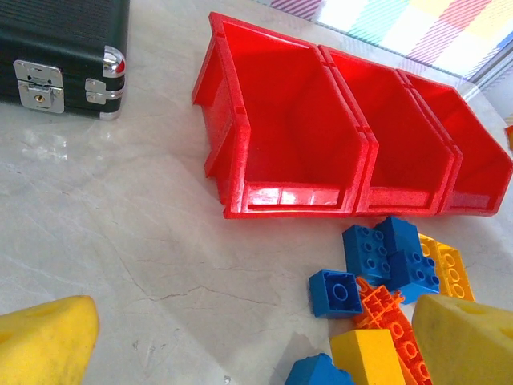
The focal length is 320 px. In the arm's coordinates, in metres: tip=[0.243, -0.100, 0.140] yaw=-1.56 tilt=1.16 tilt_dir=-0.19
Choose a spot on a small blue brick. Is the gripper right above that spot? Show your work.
Small blue brick: pixel (333, 289)
Where the gripper would land: (165, 373)
Offset right in the image ≈ 0.115 m
Offset up in the image ≈ 0.060 m
Image right, in the arm's axes = (cos(yaw), sin(yaw)) = (cos(-1.56), sin(-1.56)) = (0.011, -1.000)
Image up, in the arm's axes = (-sin(yaw), cos(yaw)) = (1.000, 0.011)
Move = offset right × image right + offset up × image up = 0.115 × (0.011, -1.000) + 0.060 × (1.000, 0.011) = (0.061, -0.114) m
Goal = tip + move = (0.243, -0.100) + (0.061, -0.114) = (0.304, -0.214) m
Length of the move = √(0.061² + (-0.114)²) = 0.129 m
Lined up (within 0.02 m)? 0.129 ≥ 0.02, so no
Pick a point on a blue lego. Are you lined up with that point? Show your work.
Blue lego: pixel (310, 370)
Where the gripper would land: (165, 373)
Offset right in the image ≈ 0.084 m
Offset up in the image ≈ 0.002 m
Image right, in the arm's axes = (cos(yaw), sin(yaw)) = (cos(-1.56), sin(-1.56)) = (0.011, -1.000)
Image up, in the arm's axes = (-sin(yaw), cos(yaw)) = (1.000, 0.011)
Move = offset right × image right + offset up × image up = 0.084 × (0.011, -1.000) + 0.002 × (1.000, 0.011) = (0.003, -0.084) m
Goal = tip + move = (0.243, -0.100) + (0.003, -0.084) = (0.246, -0.184) m
Length of the move = √(0.003² + (-0.084)²) = 0.084 m
Lined up (within 0.02 m)? 0.084 ≥ 0.02, so no
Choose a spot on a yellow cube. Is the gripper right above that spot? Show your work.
Yellow cube: pixel (365, 353)
Where the gripper would land: (165, 373)
Offset right in the image ≈ 0.126 m
Offset up in the image ≈ 0.015 m
Image right, in the arm's axes = (cos(yaw), sin(yaw)) = (cos(-1.56), sin(-1.56)) = (0.011, -1.000)
Image up, in the arm's axes = (-sin(yaw), cos(yaw)) = (1.000, 0.011)
Move = offset right × image right + offset up × image up = 0.126 × (0.011, -1.000) + 0.015 × (1.000, 0.011) = (0.016, -0.126) m
Goal = tip + move = (0.243, -0.100) + (0.016, -0.126) = (0.259, -0.226) m
Length of the move = √(0.016² + (-0.126)²) = 0.127 m
Lined up (within 0.02 m)? 0.127 ≥ 0.02, so no
